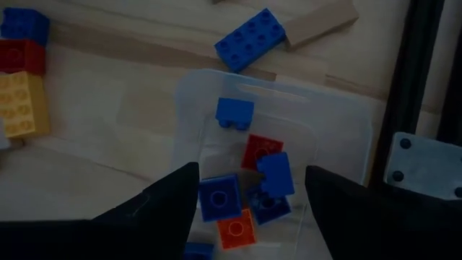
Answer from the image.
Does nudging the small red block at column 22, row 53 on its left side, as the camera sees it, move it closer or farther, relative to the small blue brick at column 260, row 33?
closer
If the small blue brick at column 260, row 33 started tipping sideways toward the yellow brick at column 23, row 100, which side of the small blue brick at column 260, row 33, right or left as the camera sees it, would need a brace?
left
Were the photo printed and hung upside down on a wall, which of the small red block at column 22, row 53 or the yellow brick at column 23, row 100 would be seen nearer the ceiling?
the yellow brick
